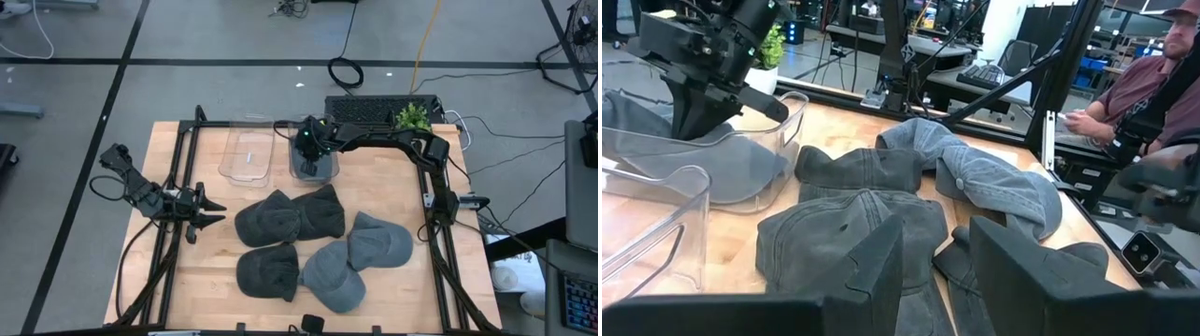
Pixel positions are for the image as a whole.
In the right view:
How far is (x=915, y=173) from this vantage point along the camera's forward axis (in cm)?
44.0

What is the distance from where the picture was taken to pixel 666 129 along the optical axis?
36.0cm

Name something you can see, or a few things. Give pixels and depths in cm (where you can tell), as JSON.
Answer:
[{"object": "seated person", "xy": [1149, 82]}, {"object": "bin", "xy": [791, 125], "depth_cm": 39.2}]

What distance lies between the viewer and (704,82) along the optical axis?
325 millimetres

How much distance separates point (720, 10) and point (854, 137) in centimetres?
32.6

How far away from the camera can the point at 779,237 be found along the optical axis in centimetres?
26.0

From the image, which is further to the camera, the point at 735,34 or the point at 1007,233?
the point at 735,34

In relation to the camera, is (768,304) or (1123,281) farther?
(1123,281)

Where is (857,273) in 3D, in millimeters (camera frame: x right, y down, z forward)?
(-9, 22, 65)

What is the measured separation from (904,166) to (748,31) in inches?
9.56

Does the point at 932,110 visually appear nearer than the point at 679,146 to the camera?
No

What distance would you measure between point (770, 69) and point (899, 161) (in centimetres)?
44.7

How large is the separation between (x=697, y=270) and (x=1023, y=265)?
0.307 metres

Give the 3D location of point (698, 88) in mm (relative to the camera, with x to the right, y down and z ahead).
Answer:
(-213, -83, 325)

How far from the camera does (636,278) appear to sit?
259mm

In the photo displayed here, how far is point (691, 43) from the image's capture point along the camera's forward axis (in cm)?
29.8

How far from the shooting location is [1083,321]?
4.7 cm

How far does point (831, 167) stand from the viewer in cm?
40.7
